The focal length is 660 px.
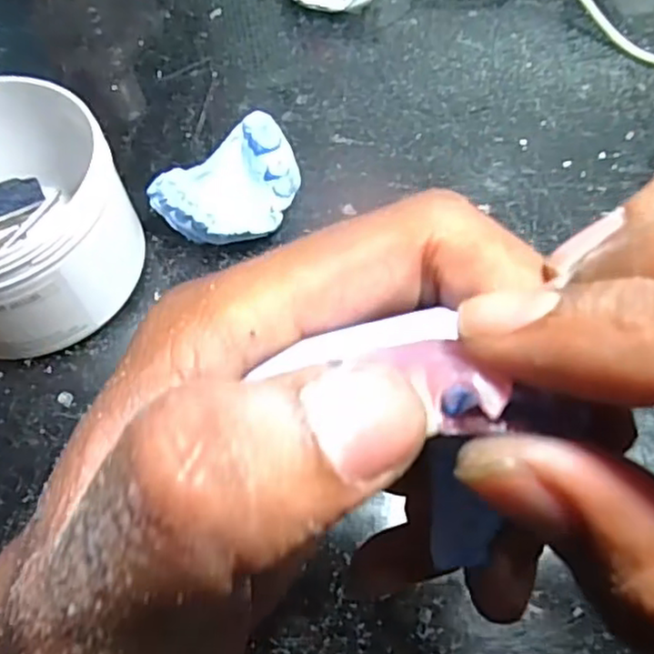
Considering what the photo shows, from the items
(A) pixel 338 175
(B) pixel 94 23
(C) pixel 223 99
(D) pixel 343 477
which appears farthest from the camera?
(B) pixel 94 23

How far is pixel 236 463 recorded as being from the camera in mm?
64

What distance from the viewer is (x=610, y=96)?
0.318 metres

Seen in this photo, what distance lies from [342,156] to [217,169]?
61mm

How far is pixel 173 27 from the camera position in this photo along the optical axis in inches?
14.37

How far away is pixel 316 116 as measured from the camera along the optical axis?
0.322m

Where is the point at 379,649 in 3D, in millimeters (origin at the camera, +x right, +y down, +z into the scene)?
(16, 98, 197)

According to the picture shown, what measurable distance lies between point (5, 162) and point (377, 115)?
0.170 meters

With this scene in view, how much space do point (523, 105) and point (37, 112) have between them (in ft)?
0.726

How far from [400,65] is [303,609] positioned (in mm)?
264

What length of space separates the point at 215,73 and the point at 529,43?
16.4cm

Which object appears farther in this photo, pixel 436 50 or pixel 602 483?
pixel 436 50

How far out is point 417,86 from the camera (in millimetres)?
329

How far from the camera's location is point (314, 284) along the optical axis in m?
0.106

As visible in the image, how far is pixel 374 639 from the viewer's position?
19.8cm

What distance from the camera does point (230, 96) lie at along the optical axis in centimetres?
33.3

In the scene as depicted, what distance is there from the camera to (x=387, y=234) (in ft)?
0.351

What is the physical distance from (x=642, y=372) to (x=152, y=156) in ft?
0.917

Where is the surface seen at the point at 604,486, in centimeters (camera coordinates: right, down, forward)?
(3.4, 2.0, 8.0)

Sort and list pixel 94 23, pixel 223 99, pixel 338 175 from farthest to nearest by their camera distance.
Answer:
pixel 94 23 → pixel 223 99 → pixel 338 175

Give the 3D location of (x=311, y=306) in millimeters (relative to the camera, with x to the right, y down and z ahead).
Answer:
(-3, -3, 106)

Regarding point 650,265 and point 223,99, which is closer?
point 650,265

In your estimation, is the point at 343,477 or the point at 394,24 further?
the point at 394,24
